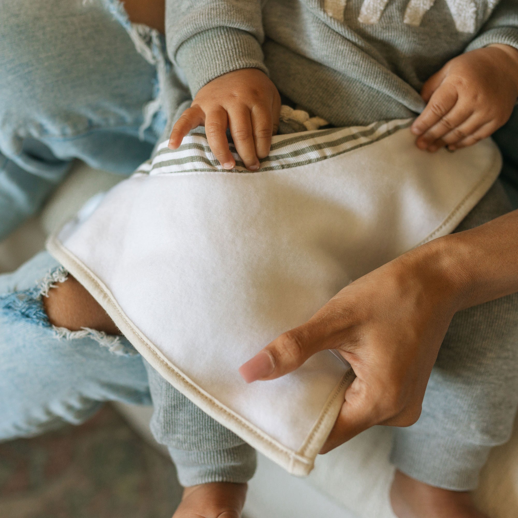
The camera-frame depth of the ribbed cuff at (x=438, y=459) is 382 mm.
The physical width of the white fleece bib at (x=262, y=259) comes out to 234 mm.
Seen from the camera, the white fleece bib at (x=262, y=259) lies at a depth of 325 mm.
